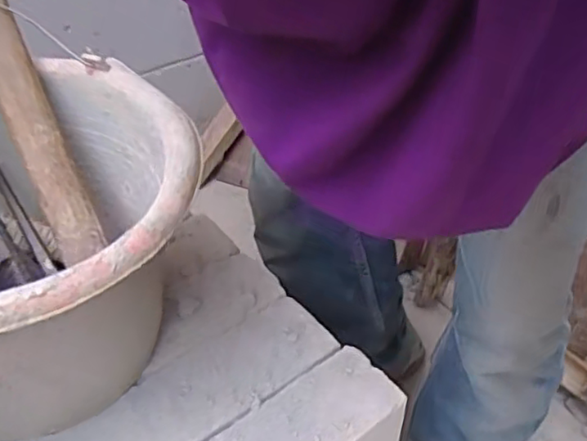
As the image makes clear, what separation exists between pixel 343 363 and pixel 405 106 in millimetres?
367

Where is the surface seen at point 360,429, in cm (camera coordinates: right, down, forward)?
(5.4, 16.5, 50.3)

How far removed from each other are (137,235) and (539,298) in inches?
12.53

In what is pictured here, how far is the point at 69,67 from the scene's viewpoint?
0.542m

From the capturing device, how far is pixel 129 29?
1169 mm

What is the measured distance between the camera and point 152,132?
0.490 metres

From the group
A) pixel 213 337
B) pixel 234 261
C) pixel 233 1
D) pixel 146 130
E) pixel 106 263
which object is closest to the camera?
pixel 233 1

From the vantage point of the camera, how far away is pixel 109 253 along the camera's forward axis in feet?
1.227

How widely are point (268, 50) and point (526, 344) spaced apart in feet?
1.236

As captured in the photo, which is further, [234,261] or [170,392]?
[234,261]

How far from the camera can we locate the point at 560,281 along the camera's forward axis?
0.498 metres

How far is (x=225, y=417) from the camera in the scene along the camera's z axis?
512 mm

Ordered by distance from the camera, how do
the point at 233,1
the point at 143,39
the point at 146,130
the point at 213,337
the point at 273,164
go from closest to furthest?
the point at 233,1, the point at 273,164, the point at 146,130, the point at 213,337, the point at 143,39

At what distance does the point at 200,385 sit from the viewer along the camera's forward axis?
525 millimetres

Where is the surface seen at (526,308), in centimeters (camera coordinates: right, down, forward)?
(19.2, 7.2, 50.6)

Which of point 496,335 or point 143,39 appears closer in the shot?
point 496,335

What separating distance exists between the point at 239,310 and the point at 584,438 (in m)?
0.630

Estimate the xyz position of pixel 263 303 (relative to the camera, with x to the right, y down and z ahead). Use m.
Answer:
(-0.026, 0.076, 0.589)

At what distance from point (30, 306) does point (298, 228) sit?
36.0 cm

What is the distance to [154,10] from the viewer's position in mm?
1195

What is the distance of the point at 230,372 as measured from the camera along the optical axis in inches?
21.15

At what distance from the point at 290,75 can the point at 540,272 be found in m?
0.331

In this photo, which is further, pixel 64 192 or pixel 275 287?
pixel 275 287
